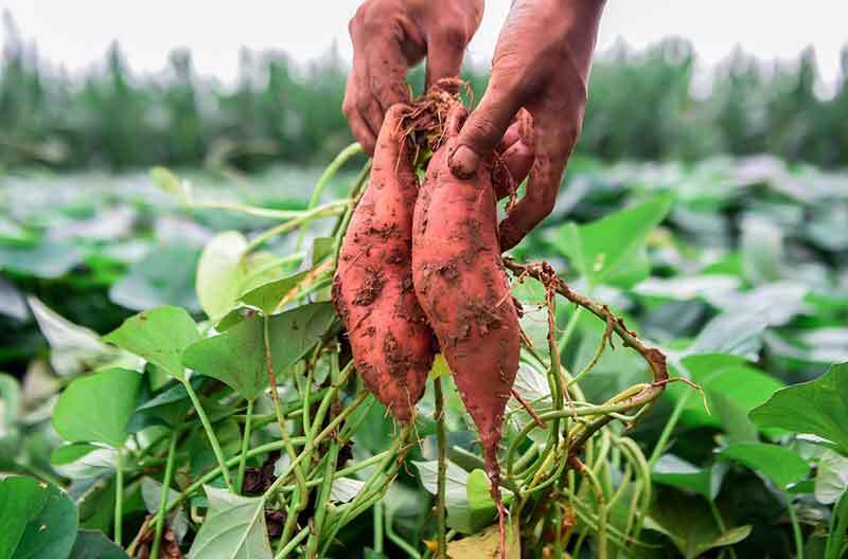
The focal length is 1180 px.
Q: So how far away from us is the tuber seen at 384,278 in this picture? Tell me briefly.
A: About 698 millimetres.
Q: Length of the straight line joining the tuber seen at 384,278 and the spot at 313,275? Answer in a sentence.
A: It's about 114 millimetres.
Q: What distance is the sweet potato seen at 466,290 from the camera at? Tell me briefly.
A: Somewhere near 659 millimetres.
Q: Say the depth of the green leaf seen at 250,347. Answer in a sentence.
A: It's roughly 749 millimetres from the lens.
